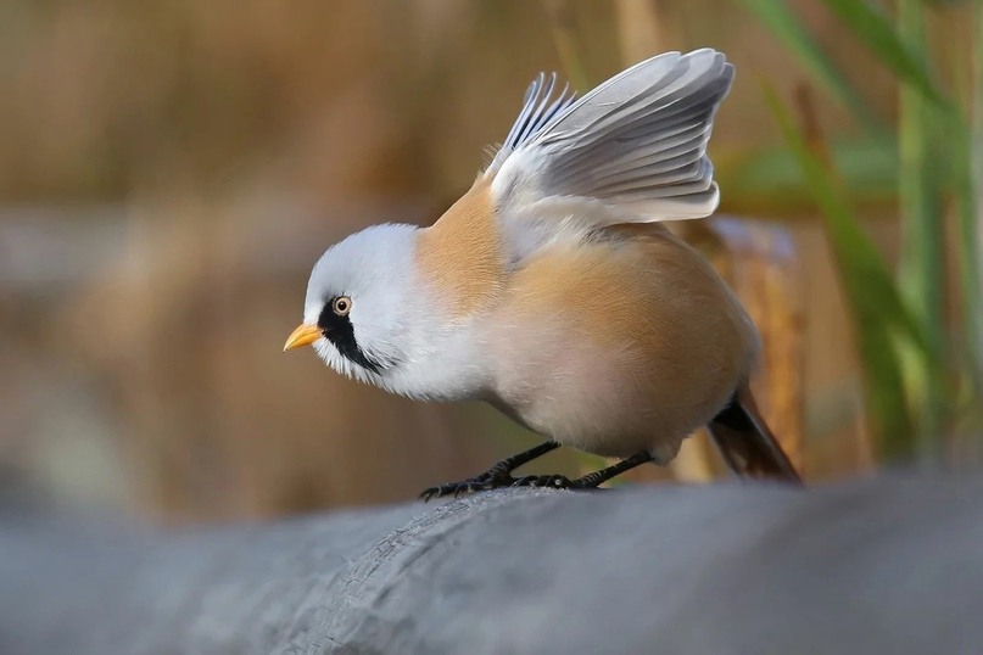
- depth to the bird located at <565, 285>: 322mm
